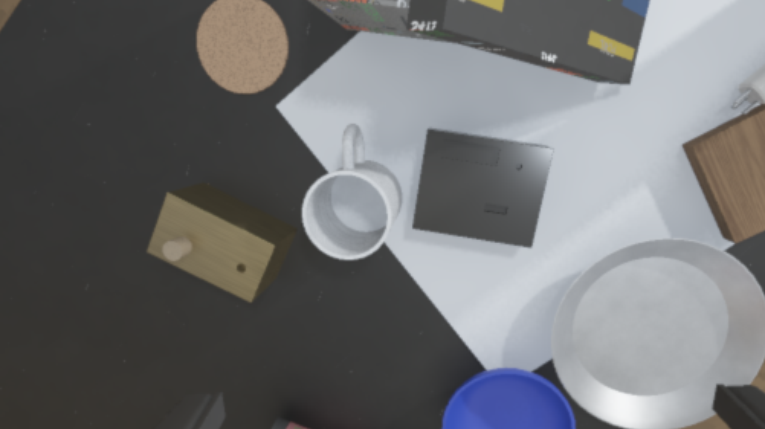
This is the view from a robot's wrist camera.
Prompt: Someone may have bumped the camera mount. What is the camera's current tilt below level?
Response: approximately 77°

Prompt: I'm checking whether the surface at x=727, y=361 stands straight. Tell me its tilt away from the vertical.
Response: approximately 47°

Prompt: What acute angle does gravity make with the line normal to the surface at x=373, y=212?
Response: approximately 0°

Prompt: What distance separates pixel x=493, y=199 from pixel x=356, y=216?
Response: approximately 14.4 cm

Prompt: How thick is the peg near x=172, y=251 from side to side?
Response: approximately 1.8 cm

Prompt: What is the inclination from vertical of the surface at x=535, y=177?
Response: approximately 90°

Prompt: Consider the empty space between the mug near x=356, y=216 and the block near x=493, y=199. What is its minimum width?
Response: approximately 1.6 cm

